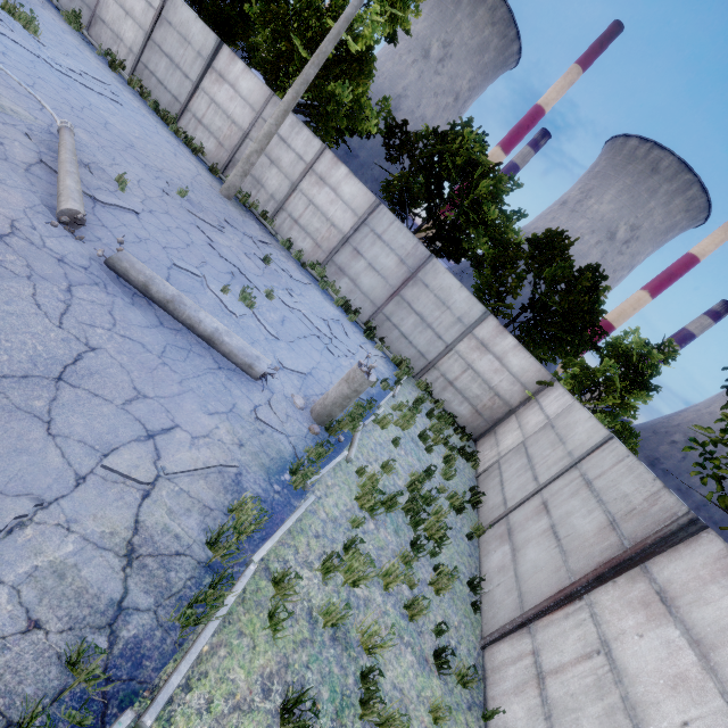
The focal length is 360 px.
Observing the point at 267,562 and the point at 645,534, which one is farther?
the point at 645,534

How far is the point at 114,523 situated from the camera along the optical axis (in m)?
3.38

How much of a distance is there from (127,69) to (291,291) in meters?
13.4

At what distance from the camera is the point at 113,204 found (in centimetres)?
720

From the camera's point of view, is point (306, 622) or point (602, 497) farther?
point (602, 497)

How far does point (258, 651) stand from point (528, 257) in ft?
58.5

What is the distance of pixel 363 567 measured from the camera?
5.05 meters

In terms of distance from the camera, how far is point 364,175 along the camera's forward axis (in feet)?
244

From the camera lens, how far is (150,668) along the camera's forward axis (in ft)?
9.38

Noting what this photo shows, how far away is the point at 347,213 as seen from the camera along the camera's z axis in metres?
13.9

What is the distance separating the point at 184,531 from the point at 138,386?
6.53 feet

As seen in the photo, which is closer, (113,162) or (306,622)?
(306,622)

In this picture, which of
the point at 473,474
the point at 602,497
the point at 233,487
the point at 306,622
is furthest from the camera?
the point at 473,474

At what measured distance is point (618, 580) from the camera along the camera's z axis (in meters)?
5.01

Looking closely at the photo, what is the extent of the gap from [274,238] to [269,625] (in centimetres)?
1320

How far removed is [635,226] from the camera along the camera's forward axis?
2662 inches

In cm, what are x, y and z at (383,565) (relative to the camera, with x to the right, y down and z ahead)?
(29, 291, 524)

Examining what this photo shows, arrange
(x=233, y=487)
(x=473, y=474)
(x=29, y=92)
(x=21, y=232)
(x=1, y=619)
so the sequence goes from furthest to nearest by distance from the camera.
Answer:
1. (x=473, y=474)
2. (x=29, y=92)
3. (x=21, y=232)
4. (x=233, y=487)
5. (x=1, y=619)

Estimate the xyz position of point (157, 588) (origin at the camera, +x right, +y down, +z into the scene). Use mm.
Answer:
(-1852, 2016, 3266)

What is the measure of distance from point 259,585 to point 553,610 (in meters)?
4.37

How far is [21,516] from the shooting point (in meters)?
2.92

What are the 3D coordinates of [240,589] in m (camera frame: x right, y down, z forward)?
(-1.23, 2.25, 3.63)

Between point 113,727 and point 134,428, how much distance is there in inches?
104
